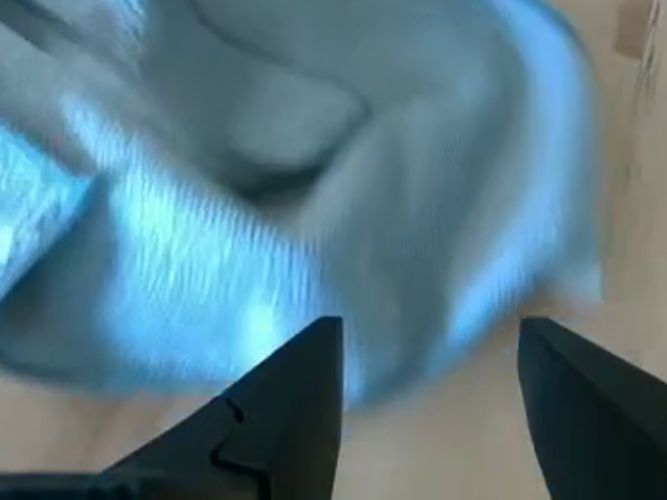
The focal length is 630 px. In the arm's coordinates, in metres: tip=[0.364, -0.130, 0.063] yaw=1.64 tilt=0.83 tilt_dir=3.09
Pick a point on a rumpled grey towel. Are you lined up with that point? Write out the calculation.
Rumpled grey towel: pixel (247, 139)
Spot straight below the gripper: (388, 428)
Error right in the picture ≈ -0.047 m
Error up in the picture ≈ 0.087 m
Picture right, in the arm's axes = (cos(yaw), sin(yaw)) = (cos(1.64), sin(1.64)) = (-0.069, 0.998)
Picture up, in the arm's axes = (-sin(yaw), cos(yaw)) = (-0.998, -0.069)
Move = error right * picture right + error up * picture up = -0.047 * (-0.069, 0.998) + 0.087 * (-0.998, -0.069) = (-0.084, -0.053) m
New position = tip + move = (0.364, -0.130) + (-0.084, -0.053) = (0.280, -0.183) m
Distance to move = sqrt((-0.084)^2 + (-0.053)^2) = 0.099 m
Lined up (within 0.02 m)? 0.099 >= 0.02, so no
